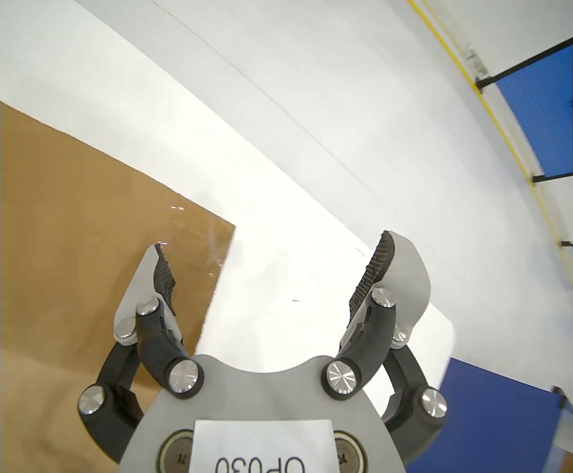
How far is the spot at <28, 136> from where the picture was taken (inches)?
8.5
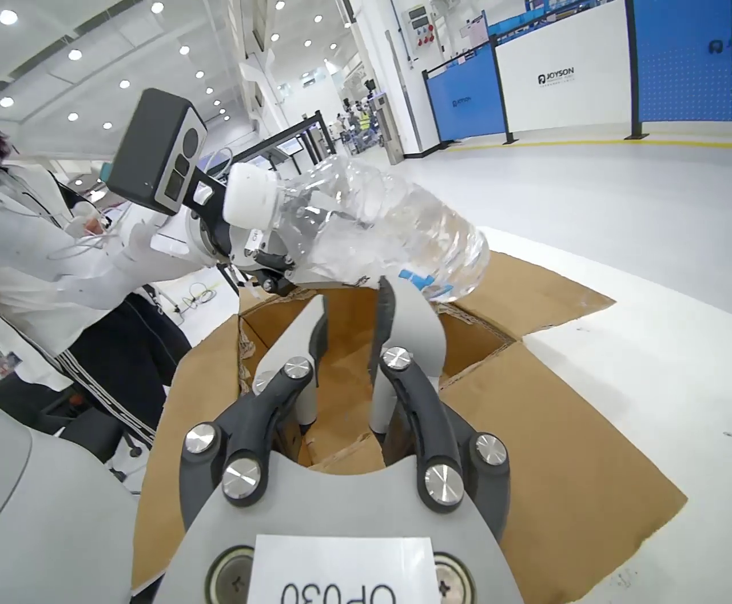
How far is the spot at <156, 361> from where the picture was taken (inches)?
35.0
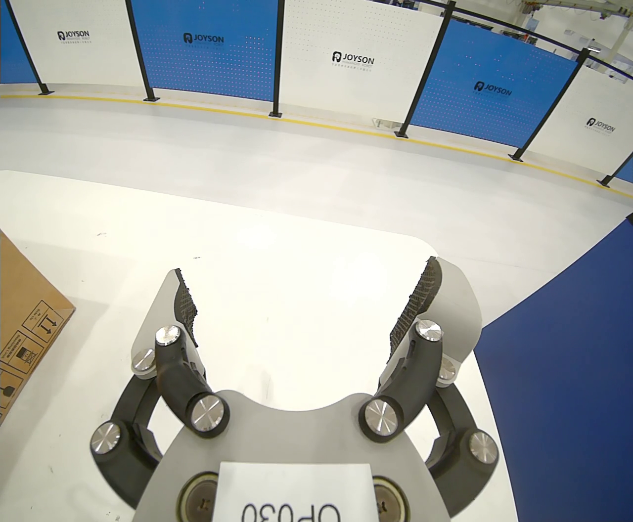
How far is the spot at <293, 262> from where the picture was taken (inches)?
16.0
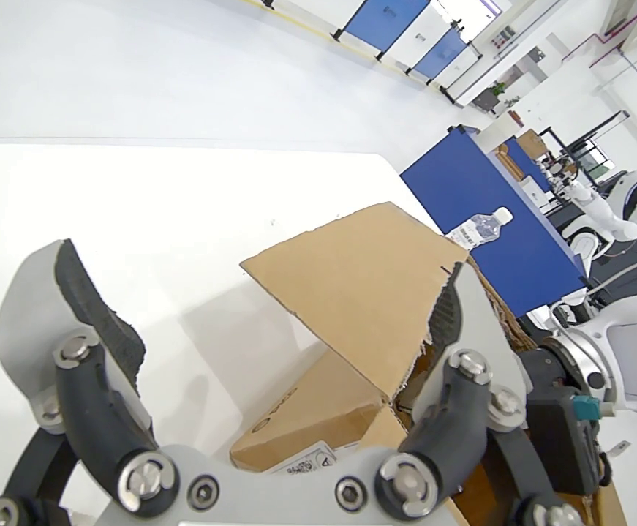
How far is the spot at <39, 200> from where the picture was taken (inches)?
10.6
